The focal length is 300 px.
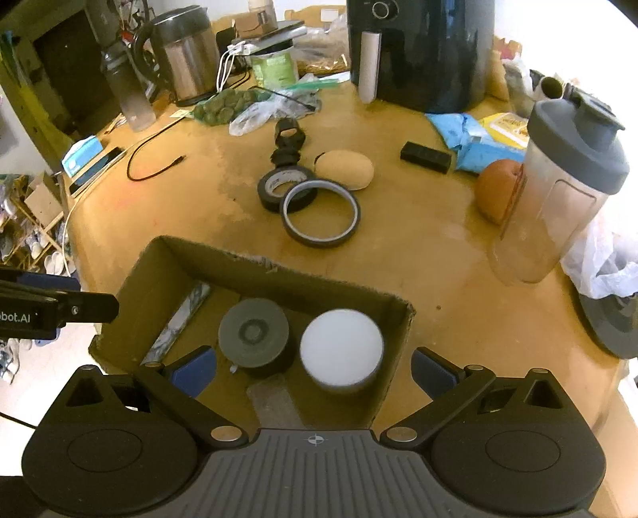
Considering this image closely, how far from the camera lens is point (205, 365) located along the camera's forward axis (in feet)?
0.366

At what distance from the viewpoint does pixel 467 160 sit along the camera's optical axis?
338 mm

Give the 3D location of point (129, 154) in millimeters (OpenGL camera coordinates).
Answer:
(-409, 271, -526)

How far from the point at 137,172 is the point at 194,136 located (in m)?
0.131

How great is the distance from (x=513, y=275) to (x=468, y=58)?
379mm

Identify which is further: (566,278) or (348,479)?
(566,278)

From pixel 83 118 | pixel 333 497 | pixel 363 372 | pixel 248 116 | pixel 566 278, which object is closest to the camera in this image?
pixel 333 497

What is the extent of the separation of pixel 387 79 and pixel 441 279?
0.388m

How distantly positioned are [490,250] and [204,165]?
424 mm

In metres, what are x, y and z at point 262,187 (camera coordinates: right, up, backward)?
(-0.065, 0.111, -0.354)

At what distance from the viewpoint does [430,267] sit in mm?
285

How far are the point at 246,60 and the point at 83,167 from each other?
536 millimetres

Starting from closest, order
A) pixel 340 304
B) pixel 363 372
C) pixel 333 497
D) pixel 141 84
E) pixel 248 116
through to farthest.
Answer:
pixel 333 497 → pixel 363 372 → pixel 340 304 → pixel 248 116 → pixel 141 84

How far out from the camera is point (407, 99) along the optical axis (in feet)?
1.471

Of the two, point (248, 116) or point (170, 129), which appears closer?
point (248, 116)

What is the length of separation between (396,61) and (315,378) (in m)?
0.498

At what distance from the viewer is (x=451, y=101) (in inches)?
16.26

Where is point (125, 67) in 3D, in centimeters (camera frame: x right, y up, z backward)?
(-43.6, 48.1, -45.3)

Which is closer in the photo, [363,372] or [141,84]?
[363,372]

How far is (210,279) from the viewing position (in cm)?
28.4

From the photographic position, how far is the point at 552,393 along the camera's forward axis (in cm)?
6.2

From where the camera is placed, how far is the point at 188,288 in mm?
296

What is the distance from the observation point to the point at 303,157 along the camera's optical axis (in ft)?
1.334
